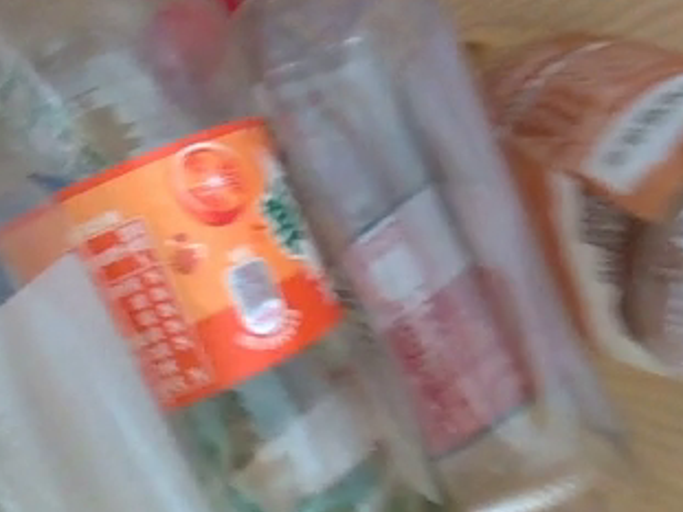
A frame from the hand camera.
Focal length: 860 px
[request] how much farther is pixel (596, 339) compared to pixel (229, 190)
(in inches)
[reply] ~1.1 in.
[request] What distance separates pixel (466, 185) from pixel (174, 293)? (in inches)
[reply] ~2.4 in.
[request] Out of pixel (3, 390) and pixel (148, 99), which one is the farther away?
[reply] Pixel (148, 99).
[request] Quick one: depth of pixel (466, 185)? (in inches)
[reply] ~6.6 in.
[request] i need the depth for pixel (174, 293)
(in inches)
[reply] ~5.5 in.
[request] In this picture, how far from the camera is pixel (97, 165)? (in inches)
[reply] ~5.6 in.
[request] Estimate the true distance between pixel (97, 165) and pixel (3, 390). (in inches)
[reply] ~1.7 in.
